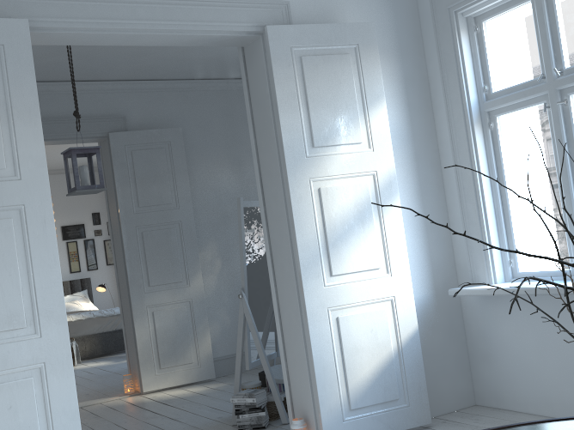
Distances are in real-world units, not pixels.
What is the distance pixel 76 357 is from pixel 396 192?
632 centimetres

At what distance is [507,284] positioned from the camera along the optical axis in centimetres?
428

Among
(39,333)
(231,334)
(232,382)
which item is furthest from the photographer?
(231,334)

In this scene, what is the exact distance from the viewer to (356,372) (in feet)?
13.7

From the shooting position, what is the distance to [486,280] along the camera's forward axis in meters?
4.43

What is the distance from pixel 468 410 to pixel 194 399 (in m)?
2.44

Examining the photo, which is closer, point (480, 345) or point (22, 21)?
point (22, 21)

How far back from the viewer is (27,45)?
3518 millimetres

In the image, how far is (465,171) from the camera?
450cm

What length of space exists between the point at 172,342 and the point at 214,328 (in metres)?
0.49

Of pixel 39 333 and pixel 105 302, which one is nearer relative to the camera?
pixel 39 333

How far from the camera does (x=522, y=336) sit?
4329 mm

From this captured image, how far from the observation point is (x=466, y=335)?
472 centimetres

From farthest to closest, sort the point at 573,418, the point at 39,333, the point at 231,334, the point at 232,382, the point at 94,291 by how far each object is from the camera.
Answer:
1. the point at 94,291
2. the point at 231,334
3. the point at 232,382
4. the point at 39,333
5. the point at 573,418

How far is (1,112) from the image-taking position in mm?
3439

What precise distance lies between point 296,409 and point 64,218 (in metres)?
8.65

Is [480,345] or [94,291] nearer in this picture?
[480,345]

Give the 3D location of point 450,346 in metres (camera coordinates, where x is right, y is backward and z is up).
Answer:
(1.00, -4.66, -0.80)

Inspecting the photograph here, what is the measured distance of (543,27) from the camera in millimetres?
4021

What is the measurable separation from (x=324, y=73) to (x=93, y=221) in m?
8.78

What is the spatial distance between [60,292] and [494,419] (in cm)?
250

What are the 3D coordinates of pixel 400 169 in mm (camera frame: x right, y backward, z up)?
(688, -4613, 275)

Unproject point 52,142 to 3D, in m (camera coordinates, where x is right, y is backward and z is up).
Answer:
(-2.06, -6.71, 0.64)
